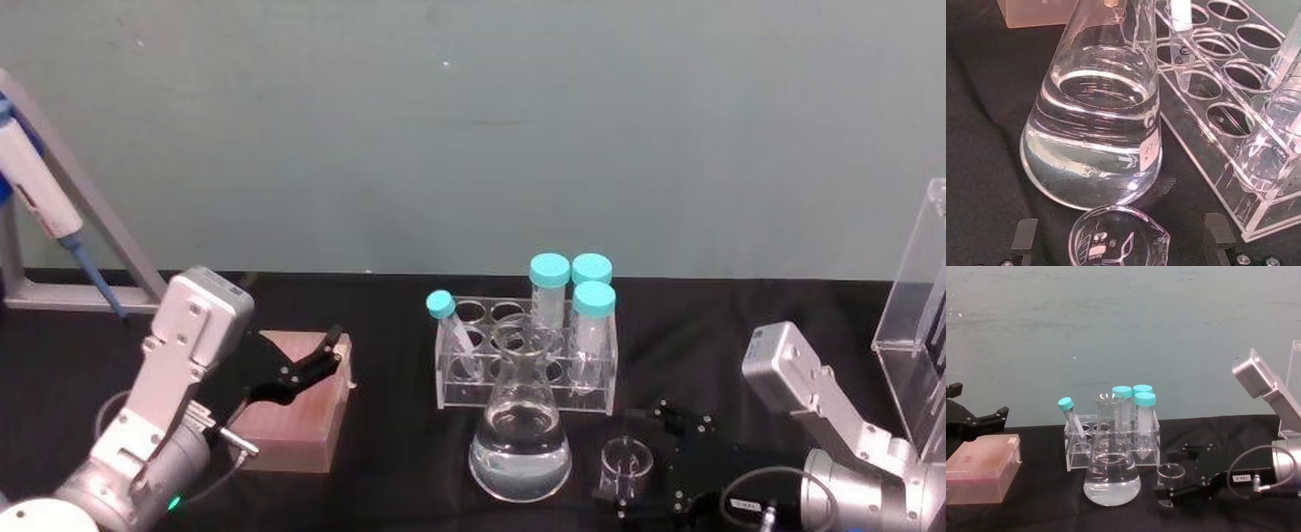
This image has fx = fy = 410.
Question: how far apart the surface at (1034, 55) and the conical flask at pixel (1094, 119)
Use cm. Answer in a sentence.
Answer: The segment joining the surface at (1034, 55) and the conical flask at pixel (1094, 119) has a length of 14.5 centimetres.

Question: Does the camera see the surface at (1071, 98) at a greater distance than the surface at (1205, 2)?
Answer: no

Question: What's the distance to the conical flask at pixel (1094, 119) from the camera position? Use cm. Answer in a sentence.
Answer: The conical flask at pixel (1094, 119) sits 20.1 centimetres from the camera.

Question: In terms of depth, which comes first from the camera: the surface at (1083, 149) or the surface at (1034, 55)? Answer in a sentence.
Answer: Comparing the surface at (1083, 149) with the surface at (1034, 55), the nearer to the camera is the surface at (1083, 149).

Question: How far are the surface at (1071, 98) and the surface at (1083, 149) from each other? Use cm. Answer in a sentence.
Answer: The straight-line distance between the surface at (1071, 98) and the surface at (1083, 149) is 2.7 centimetres.

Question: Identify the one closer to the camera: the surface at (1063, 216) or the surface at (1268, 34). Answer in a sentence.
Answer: Comparing the surface at (1063, 216) and the surface at (1268, 34), the smaller distance from the camera belongs to the surface at (1063, 216).

